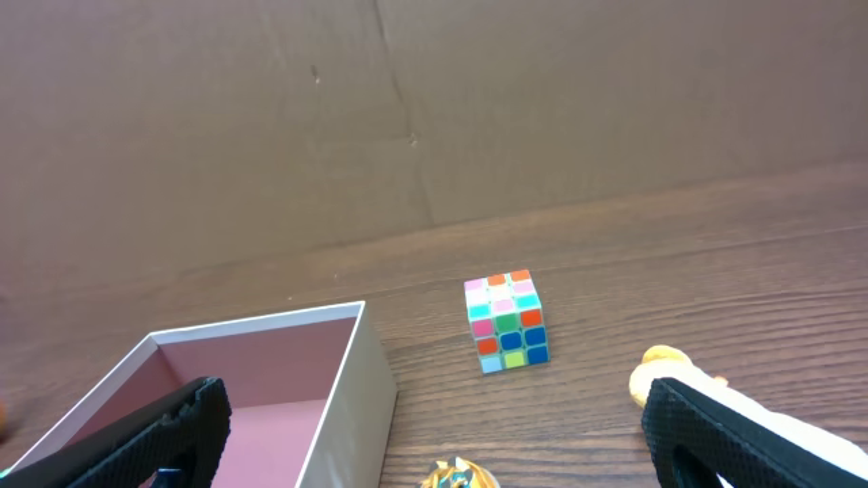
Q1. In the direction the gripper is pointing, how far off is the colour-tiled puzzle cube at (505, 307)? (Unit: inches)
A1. 8.5 inches

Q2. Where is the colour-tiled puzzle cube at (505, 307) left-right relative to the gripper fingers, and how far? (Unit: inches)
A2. Right by 2.2 inches

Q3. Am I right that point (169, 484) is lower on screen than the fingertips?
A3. Yes

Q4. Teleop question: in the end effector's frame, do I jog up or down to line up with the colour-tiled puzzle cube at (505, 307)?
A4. Down

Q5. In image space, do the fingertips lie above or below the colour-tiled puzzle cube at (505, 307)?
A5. Below

